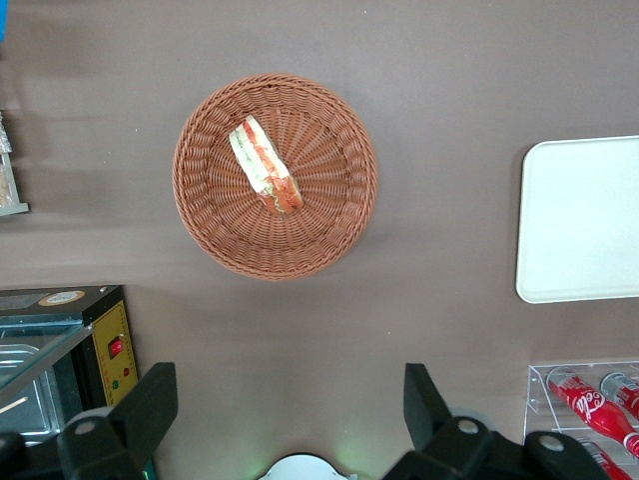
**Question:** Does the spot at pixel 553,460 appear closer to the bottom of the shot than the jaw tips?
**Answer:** yes

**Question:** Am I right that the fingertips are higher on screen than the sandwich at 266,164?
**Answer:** no

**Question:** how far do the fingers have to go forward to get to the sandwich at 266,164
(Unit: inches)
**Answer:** 13.9

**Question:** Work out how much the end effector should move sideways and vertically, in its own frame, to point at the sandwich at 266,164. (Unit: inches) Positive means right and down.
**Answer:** -2.3, -3.9

